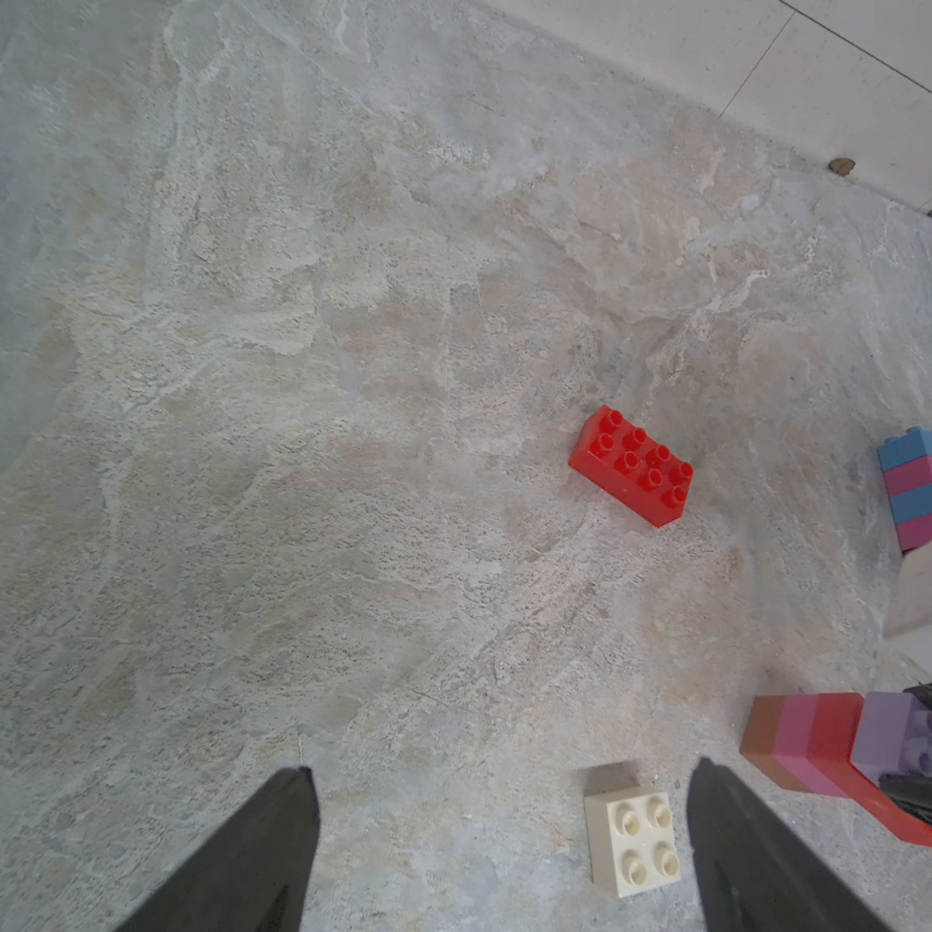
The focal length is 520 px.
the loose red oblong brick seen at (632, 467) offset left or right of the jaws: Right: 6.4 cm
forward distance from the jaw tips along the gripper's pointing direction to the cream brick seen at (632, 832): 6.7 cm
the cream brick seen at (632, 832) lateral displacement from the jaws: Right: 5.2 cm
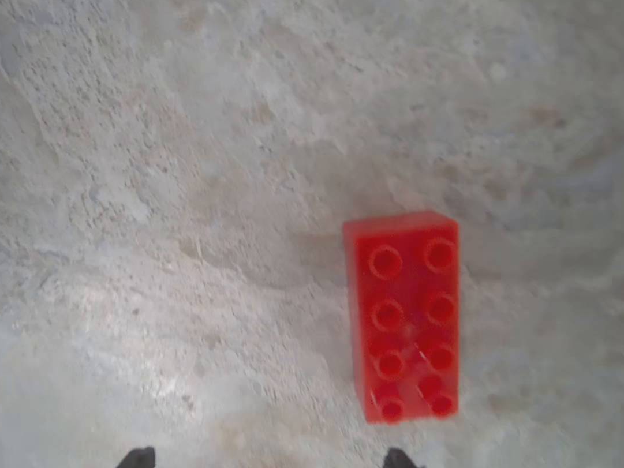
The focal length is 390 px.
the loose red brick seen at (406, 317) offset left or right of the jaws: Right: 4.5 cm
forward distance from the jaw tips along the gripper's pointing direction to the loose red brick seen at (406, 317): 3.9 cm
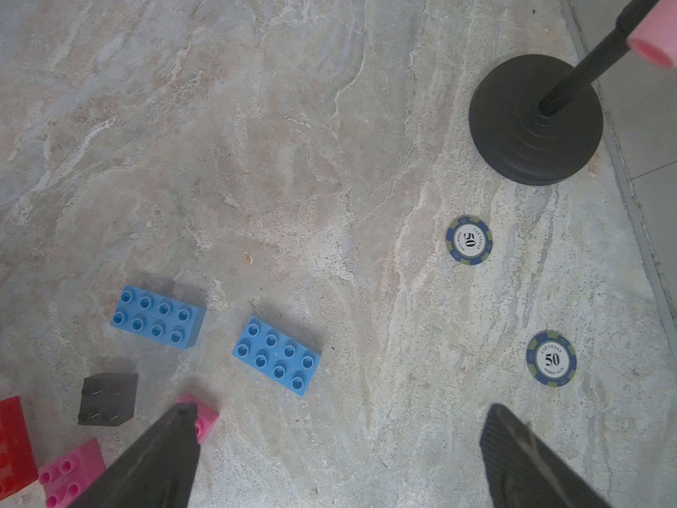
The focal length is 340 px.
the black round-based stand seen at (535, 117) offset left or right of the jaws: Right: 17.2 cm
forward distance from the jaw tips along the gripper's pointing direction to the black round-based stand: 24.1 cm
